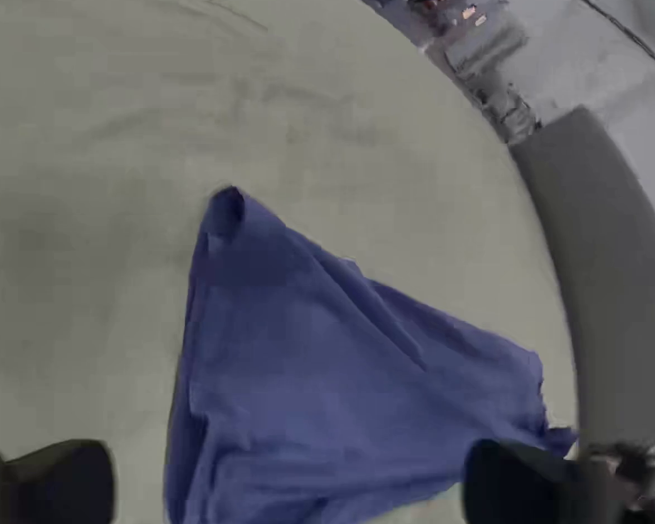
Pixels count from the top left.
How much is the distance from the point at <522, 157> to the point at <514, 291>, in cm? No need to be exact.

~114 centimetres

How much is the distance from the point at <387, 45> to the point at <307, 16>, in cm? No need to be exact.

~38 centimetres

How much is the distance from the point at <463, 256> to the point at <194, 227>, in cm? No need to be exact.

~39 centimetres

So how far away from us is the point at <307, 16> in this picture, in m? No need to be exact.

Maybe 0.48 metres.

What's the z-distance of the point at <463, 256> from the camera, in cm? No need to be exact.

Around 45 centimetres.

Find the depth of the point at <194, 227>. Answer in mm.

It's about 186 millimetres away.

